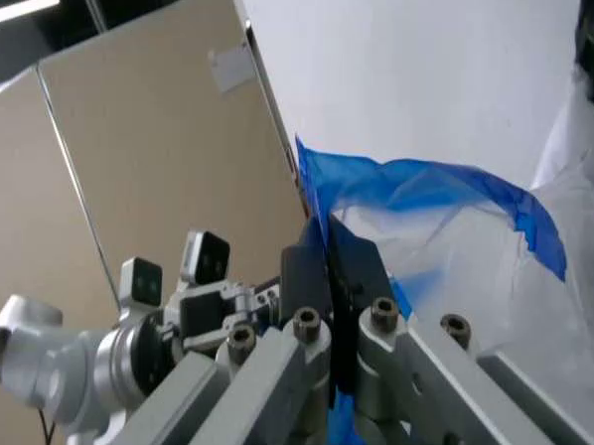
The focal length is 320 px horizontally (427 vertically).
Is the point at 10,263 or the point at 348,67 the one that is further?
the point at 10,263

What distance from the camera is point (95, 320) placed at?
81.96 inches

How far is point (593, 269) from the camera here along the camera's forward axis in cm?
27.7

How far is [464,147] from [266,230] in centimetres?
189.0

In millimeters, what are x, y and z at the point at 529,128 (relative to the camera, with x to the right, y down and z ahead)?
(266, -80, 374)

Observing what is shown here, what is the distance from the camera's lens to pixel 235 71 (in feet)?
7.330

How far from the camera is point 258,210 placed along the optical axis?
2.278m

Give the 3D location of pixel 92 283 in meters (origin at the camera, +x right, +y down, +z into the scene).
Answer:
(-1.356, 0.304, 2.084)

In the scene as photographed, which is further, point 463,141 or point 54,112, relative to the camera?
point 54,112

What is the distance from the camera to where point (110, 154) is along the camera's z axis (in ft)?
6.760

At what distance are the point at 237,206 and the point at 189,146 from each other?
0.442 m

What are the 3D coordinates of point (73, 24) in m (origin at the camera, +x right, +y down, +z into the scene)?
(-2.564, -1.700, 3.617)

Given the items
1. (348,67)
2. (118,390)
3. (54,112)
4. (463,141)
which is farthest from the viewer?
(54,112)

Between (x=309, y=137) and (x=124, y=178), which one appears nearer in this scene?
(x=309, y=137)

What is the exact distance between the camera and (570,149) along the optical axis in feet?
0.946

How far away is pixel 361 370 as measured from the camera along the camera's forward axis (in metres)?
0.092

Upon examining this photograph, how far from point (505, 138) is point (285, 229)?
1.954 metres

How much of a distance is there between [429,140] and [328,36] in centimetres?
27.1

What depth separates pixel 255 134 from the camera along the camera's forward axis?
7.460 feet

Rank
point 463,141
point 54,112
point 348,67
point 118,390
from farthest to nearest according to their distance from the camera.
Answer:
point 54,112 > point 348,67 > point 463,141 > point 118,390

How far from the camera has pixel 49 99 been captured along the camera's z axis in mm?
1979

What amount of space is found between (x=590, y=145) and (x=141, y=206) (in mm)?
2229

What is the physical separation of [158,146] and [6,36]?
2.735 m
